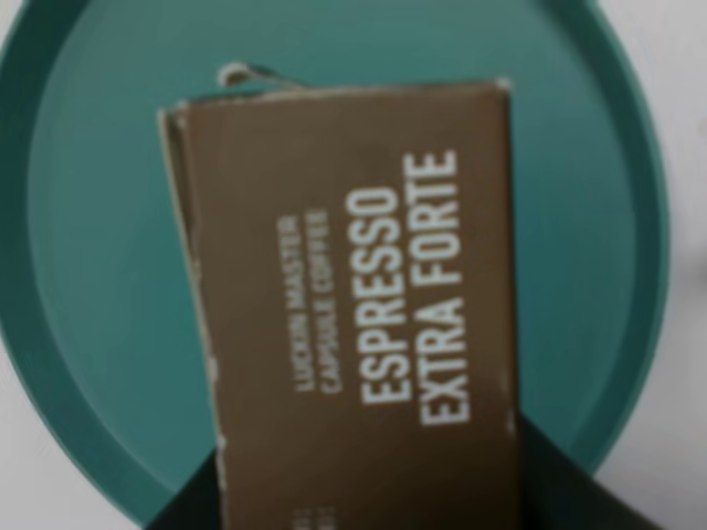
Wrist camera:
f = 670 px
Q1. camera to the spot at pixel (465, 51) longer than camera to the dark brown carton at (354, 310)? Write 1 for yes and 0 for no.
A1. 1

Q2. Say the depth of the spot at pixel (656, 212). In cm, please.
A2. 16.9 centimeters

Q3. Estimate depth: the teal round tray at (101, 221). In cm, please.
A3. 22.4 centimeters

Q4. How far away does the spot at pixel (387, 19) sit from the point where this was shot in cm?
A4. 18.7 centimeters

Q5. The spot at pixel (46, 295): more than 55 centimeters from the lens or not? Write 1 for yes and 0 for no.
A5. 0

